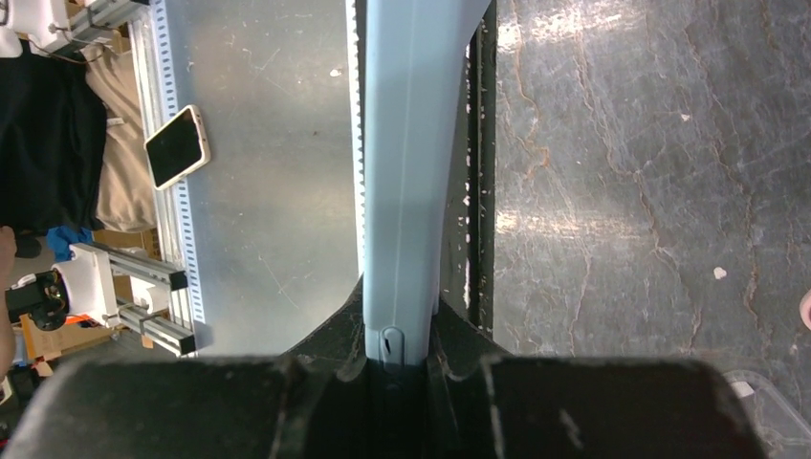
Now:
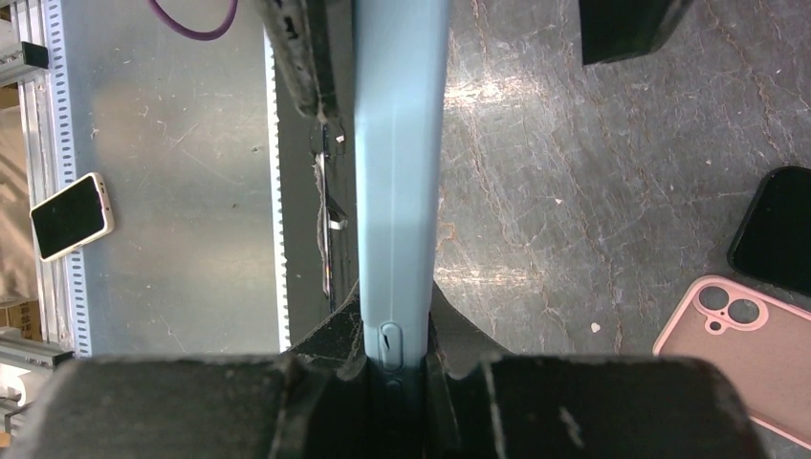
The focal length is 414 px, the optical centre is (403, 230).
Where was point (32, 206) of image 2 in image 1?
[146, 139]
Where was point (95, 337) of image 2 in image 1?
[200, 259]
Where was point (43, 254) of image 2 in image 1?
[156, 183]
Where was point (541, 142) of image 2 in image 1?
[669, 41]
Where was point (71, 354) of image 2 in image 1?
[183, 273]
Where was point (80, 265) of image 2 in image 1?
[185, 193]
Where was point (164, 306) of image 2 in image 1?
[254, 233]
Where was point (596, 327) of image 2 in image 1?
[720, 273]
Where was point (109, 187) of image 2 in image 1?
[205, 119]
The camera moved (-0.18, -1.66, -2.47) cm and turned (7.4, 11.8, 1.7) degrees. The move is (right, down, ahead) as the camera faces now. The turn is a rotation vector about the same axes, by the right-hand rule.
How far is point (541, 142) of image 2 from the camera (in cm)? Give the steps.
In image 1: (669, 41)
Lens distortion: small
Without the rotation = (669, 41) rotated by (-7.4, -11.8, -1.7) degrees = (548, 111)
Shift in y = 111 - 142 = -31 px
Pixels from centre = 111 - 230 = -119 px
Depth = (focal length * move down - pixels from centre * move ahead) / shift = (414 * (-1.66) - (-119) * (-2.47)) / (-31) = (-687.24 - 293.93) / (-31) = -981.17 / (-31) = 31.7 cm
